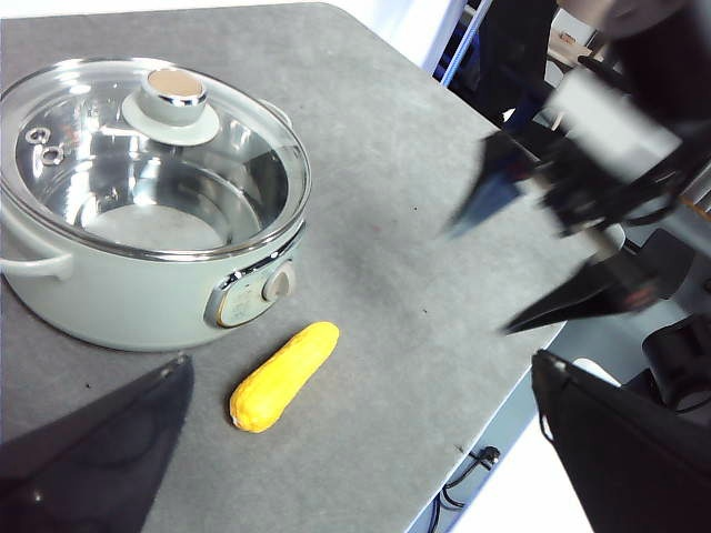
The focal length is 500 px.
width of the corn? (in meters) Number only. 0.04
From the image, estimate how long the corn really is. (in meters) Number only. 0.13
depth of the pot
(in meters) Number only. 0.36
